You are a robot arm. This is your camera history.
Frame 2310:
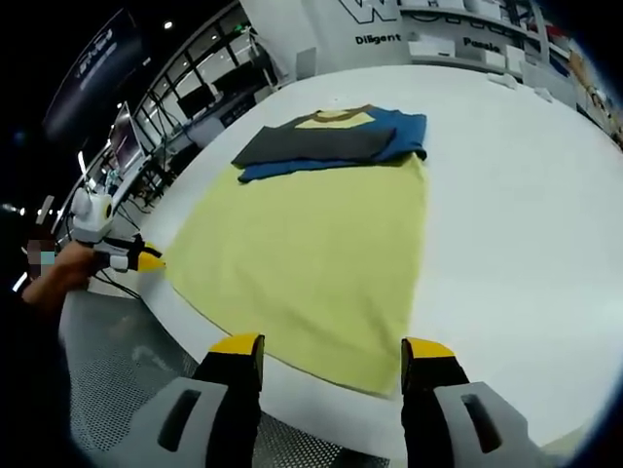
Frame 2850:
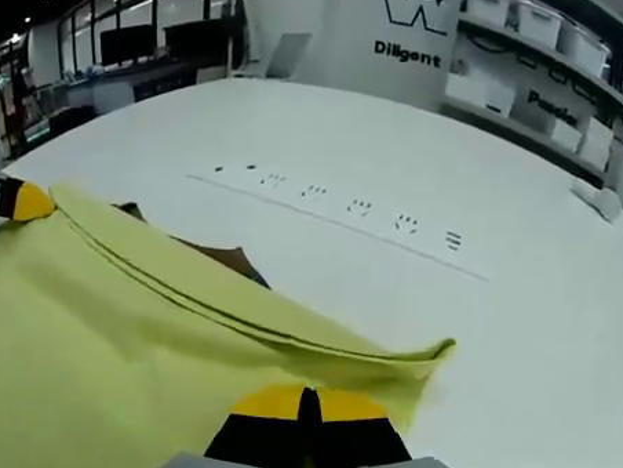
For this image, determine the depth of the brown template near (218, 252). Estimated at 7 inches.
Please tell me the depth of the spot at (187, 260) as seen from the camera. Maybe 6 inches.
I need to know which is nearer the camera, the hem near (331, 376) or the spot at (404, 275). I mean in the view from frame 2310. The hem near (331, 376), it seems.
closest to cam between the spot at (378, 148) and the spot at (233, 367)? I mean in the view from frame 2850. The spot at (233, 367) is nearer the lens.
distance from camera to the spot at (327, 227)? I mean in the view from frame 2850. Maybe 9 inches.
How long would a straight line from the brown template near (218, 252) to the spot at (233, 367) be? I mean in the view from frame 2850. The distance is about 3 inches.
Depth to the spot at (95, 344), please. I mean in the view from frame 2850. Estimated at 4 inches.
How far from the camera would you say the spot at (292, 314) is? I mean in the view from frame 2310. The spot at (292, 314) sits about 6 inches away.
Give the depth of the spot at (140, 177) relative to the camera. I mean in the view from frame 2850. That's 10 inches.
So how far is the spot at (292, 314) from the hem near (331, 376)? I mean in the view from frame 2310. My estimate is 2 inches.
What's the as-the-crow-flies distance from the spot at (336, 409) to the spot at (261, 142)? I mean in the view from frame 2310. 17 inches or so.
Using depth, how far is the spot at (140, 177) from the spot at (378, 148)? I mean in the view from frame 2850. It's about 12 inches.
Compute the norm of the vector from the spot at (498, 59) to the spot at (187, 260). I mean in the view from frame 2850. Roughly 98 inches.
